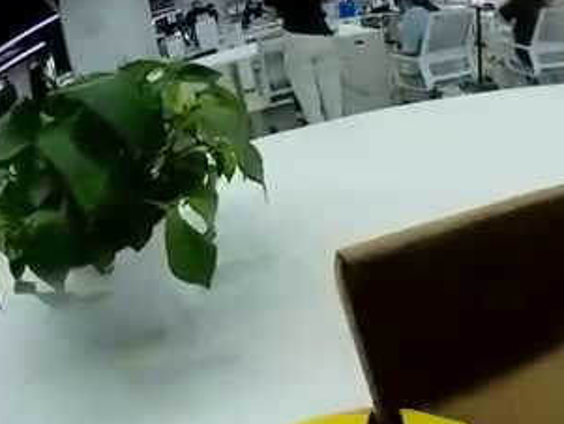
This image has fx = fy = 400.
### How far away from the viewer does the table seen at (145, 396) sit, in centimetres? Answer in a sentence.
In camera coordinates, the table seen at (145, 396) has a depth of 36 centimetres.

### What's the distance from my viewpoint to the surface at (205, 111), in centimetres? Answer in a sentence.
Relative to the camera, the surface at (205, 111) sits at a depth of 38 centimetres.

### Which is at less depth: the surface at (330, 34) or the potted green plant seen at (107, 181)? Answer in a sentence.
Depth-wise, of the surface at (330, 34) and the potted green plant seen at (107, 181), the nearer is the potted green plant seen at (107, 181).

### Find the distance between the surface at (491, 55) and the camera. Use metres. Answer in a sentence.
Measured from the camera, the surface at (491, 55) is 3.01 metres away.

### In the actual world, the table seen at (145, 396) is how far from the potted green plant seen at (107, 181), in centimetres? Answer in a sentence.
The segment joining the table seen at (145, 396) and the potted green plant seen at (107, 181) has a length of 22 centimetres.

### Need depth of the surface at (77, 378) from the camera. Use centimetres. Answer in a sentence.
The camera sees the surface at (77, 378) at a depth of 41 centimetres.

